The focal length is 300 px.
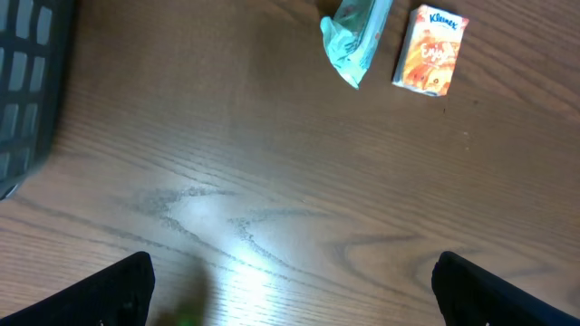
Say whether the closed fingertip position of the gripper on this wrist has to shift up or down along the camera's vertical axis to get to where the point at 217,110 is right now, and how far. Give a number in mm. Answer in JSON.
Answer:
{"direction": "up", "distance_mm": 87}

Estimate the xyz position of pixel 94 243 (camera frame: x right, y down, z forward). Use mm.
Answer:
(-205, 82, 301)

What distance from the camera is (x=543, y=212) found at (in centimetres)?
36.1

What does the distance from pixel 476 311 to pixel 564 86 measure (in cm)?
39.1

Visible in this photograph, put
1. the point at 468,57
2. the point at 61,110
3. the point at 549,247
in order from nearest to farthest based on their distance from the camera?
the point at 61,110
the point at 468,57
the point at 549,247

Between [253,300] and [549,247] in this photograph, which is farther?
[549,247]

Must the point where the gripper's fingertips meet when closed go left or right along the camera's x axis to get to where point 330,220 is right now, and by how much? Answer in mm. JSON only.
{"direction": "right", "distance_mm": 42}

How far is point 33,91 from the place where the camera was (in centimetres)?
22.7

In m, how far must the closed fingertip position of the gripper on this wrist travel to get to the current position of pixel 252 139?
0.219

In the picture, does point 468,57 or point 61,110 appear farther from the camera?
point 468,57

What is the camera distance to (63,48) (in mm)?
260

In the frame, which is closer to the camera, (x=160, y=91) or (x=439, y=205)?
(x=160, y=91)

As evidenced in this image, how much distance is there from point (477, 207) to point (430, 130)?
4.52 inches

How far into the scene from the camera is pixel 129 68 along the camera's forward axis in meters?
0.276

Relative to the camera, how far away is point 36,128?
245 millimetres

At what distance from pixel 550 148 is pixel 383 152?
8.22 inches

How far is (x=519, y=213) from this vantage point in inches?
14.06

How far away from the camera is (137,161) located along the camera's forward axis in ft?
0.957

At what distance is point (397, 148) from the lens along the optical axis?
0.323 m

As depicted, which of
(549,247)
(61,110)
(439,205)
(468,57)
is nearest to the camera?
(61,110)

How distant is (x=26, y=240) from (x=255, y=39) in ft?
0.996

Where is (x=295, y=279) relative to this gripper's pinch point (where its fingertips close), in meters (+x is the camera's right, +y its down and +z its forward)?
(0.004, 0.099, 0.241)

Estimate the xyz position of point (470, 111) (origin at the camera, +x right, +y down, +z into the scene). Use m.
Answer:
(0.198, -0.058, 0.326)

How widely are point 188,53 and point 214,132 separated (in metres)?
0.078

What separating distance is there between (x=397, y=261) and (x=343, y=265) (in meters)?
0.066

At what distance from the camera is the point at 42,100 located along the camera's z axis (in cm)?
24.3

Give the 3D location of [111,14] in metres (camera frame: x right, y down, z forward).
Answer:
(-0.166, -0.136, 0.266)
